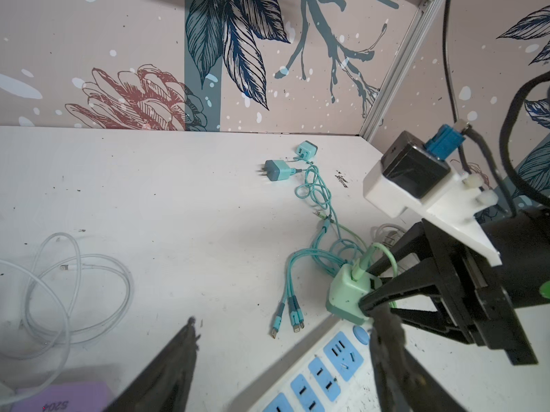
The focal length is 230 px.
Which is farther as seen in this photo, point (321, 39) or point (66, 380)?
point (321, 39)

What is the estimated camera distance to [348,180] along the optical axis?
0.577m

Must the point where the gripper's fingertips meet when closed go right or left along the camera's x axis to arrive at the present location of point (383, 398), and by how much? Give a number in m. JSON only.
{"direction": "right", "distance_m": 0.037}

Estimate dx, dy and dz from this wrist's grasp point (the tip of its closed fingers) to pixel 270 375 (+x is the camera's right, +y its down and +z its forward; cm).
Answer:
(-0.6, 11.4, 14.6)

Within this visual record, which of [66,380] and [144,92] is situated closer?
[66,380]

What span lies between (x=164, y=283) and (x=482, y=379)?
0.416m

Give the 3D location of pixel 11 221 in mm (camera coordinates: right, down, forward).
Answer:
(-317, 18, 288)

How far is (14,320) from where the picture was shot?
22.2cm

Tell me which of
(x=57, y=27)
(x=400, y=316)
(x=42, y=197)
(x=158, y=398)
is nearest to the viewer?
(x=158, y=398)

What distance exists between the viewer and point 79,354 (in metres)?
0.217

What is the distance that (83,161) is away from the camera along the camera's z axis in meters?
0.390

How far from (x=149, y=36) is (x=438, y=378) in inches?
27.45

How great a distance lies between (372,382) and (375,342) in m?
0.231

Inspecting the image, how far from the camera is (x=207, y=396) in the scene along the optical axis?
0.712 ft

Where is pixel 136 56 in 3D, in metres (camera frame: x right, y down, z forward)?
(-0.274, -0.279, 0.462)

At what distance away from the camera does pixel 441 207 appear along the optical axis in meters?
0.148

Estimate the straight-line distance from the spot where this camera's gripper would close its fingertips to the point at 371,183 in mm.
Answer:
110

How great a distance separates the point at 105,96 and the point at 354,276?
56.4 cm

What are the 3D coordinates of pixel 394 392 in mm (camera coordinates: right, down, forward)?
(39, 57, 76)

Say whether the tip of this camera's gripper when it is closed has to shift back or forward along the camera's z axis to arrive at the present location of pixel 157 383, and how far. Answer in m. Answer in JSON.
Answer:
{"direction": "back", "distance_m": 0.027}

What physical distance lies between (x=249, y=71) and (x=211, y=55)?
9.8 cm

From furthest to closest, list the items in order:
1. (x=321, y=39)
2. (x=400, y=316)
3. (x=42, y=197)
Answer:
(x=321, y=39) → (x=42, y=197) → (x=400, y=316)

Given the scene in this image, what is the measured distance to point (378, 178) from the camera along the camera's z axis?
0.498 feet

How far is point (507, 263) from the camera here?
146 mm

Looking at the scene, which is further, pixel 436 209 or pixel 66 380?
pixel 66 380

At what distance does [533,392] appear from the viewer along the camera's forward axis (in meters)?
0.297

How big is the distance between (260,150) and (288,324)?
396mm
